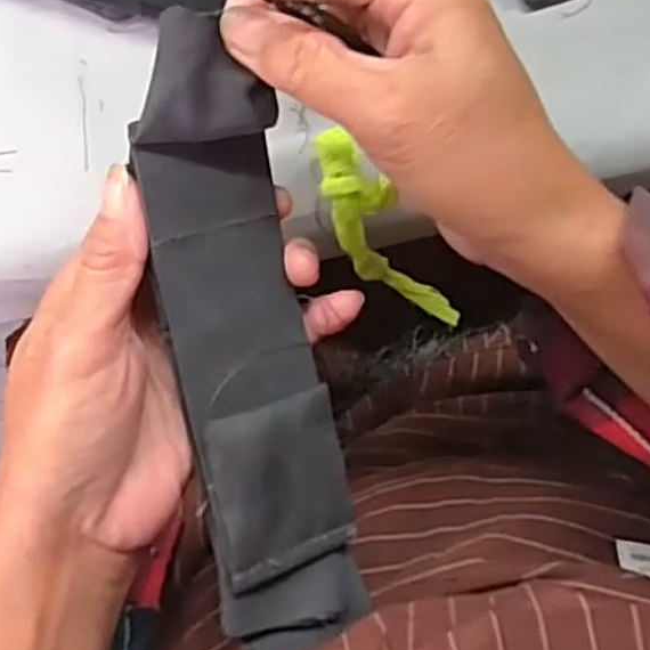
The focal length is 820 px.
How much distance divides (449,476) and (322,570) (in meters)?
0.098

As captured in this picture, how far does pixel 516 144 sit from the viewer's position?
227mm

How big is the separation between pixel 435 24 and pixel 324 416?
13.0 centimetres

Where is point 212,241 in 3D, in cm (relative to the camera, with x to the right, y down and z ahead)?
(-3.7, -2.9, 26.9)

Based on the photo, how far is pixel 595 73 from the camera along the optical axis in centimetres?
35.3

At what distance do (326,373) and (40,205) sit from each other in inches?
6.84

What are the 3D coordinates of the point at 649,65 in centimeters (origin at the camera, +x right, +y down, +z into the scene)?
(14.2, -11.5, 35.7)

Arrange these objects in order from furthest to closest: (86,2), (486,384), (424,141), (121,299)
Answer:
(486,384), (86,2), (121,299), (424,141)

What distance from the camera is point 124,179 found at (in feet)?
0.837

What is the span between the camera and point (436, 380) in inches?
17.07

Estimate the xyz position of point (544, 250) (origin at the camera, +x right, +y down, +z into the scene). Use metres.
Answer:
(0.062, -0.022, 0.238)

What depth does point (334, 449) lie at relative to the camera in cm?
28.5

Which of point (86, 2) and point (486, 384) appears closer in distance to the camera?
point (86, 2)

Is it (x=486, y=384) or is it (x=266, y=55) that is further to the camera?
(x=486, y=384)

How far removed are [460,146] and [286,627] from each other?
165 mm

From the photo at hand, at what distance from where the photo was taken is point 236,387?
274 millimetres

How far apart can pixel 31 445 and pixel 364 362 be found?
0.234 metres

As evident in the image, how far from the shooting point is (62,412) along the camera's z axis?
247 mm

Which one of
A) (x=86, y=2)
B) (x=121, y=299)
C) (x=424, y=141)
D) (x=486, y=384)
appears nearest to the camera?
(x=424, y=141)

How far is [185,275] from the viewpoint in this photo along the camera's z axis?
0.869ft

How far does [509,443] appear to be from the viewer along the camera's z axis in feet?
1.355

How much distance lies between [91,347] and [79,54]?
157mm
